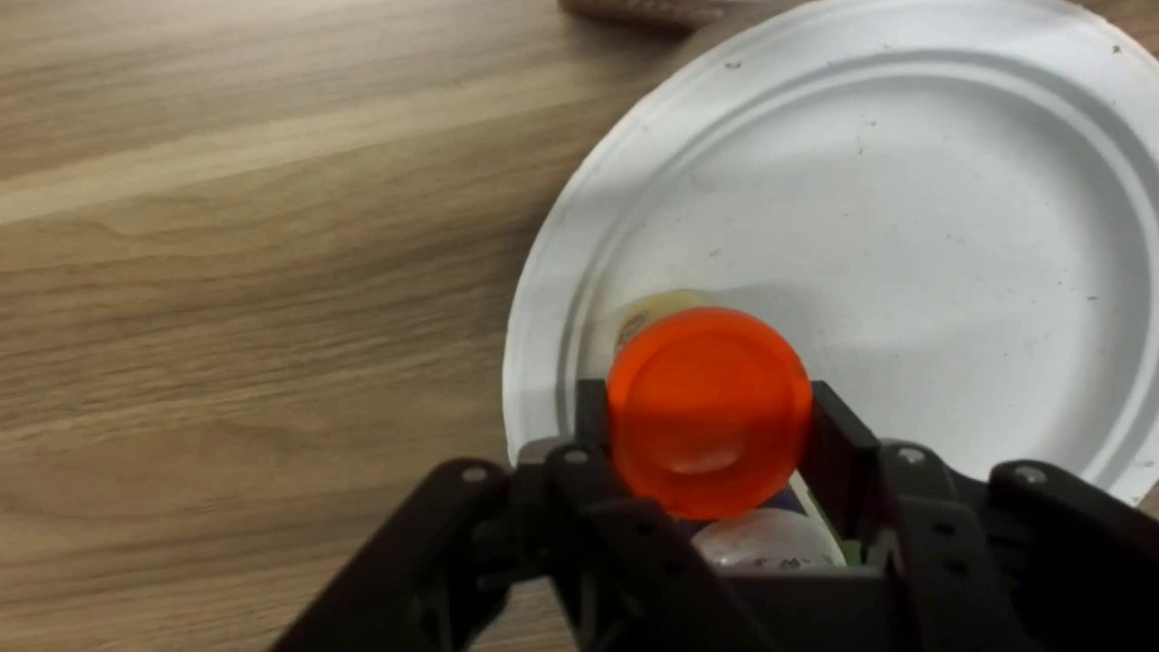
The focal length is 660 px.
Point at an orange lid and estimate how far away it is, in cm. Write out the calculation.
Location: (710, 395)
Edge pixels: (709, 308), (709, 519)
Span in the image = 519 - 308 = 211 px
Physical span ≈ 5.0 cm
Distance = focal length · physical span / span in the image = 660 · 5.0 / 211 = 15.6 cm
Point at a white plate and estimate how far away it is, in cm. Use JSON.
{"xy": [883, 175], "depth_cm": 19.5}
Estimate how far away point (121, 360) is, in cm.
21.3
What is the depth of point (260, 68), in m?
0.18
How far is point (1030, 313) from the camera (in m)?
0.21
